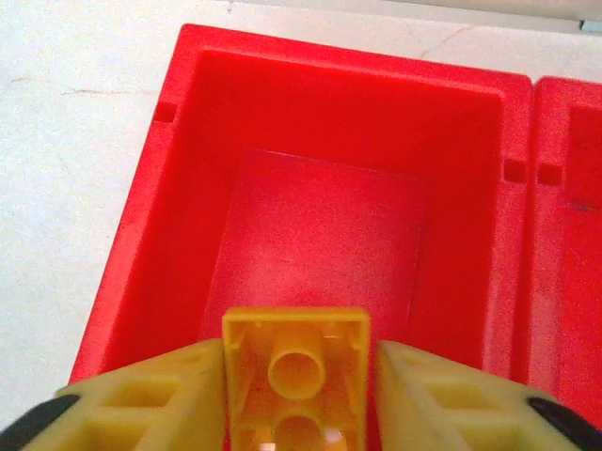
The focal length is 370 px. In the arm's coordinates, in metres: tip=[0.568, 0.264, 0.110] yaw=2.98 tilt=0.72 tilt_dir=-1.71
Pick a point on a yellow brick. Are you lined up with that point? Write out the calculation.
Yellow brick: at (296, 361)
Going straight down, the gripper lands at: (304, 357)
Offset right in the picture ≈ -0.001 m
Offset up in the picture ≈ 0.000 m
Picture right, in the arm's axes = (cos(yaw), sin(yaw)) = (cos(2.98), sin(2.98)) = (-0.987, 0.161)
Picture up, in the arm's axes = (-sin(yaw), cos(yaw)) = (-0.161, -0.987)
Move = offset right × picture right + offset up × picture up = -0.001 × (-0.987, 0.161) + 0.000 × (-0.161, -0.987) = (0.001, 0.000) m
New position = tip + move = (0.568, 0.264) + (0.001, 0.000) = (0.569, 0.264) m
Length of the move = √(0.001² + 0.000²) = 0.001 m
Lined up (within 0.02 m)? 0.001 < 0.02, so yes
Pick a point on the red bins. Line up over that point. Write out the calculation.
Red bins: at (189, 141)
Going straight down, the gripper lands at: (304, 357)
Offset right in the picture ≈ -0.040 m
Offset up in the picture ≈ 0.069 m
Picture right, in the arm's axes = (cos(yaw), sin(yaw)) = (cos(2.98), sin(2.98)) = (-0.987, 0.161)
Picture up, in the arm's axes = (-sin(yaw), cos(yaw)) = (-0.161, -0.987)
Move = offset right × picture right + offset up × picture up = -0.040 × (-0.987, 0.161) + 0.069 × (-0.161, -0.987) = (0.028, -0.075) m
New position = tip + move = (0.568, 0.264) + (0.028, -0.075) = (0.596, 0.189) m
Length of the move = √(0.028² + (-0.075)²) = 0.080 m
Lined up to begin with (within 0.02 m)? 0.080 ≥ 0.02, so no
